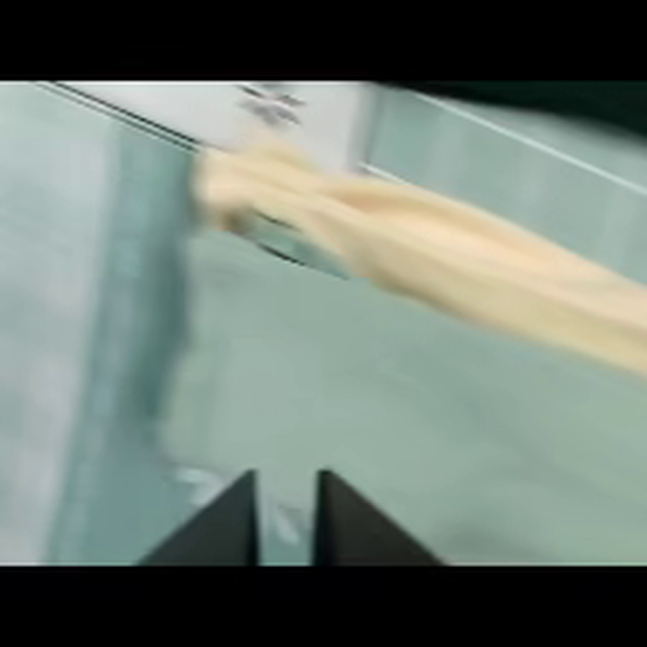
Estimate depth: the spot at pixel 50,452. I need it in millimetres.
~555 millimetres
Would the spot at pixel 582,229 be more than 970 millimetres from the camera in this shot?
No
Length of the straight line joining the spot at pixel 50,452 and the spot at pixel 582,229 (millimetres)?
~437 millimetres
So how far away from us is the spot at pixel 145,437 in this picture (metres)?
~0.52 metres
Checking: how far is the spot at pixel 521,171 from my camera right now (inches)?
~17 inches
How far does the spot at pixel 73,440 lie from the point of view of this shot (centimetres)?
~55 centimetres
